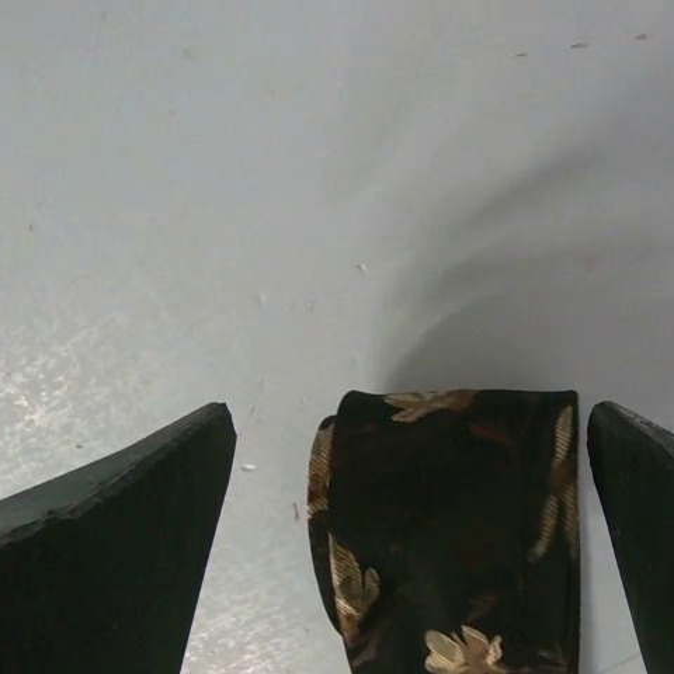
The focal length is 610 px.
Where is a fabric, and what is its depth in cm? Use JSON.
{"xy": [443, 469], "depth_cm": 14.0}
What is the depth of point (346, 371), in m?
0.191
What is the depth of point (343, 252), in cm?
17.8
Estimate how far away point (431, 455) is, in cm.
14.3
